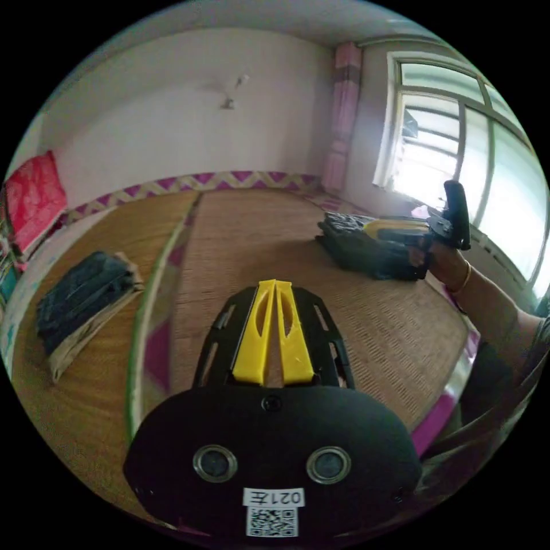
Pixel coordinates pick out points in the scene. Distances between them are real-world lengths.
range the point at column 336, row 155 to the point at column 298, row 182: 0.5 m
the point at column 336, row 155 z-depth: 1.3 m
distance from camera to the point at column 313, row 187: 1.8 m
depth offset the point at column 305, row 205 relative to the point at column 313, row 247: 0.5 m
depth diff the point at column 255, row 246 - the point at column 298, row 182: -1.1 m
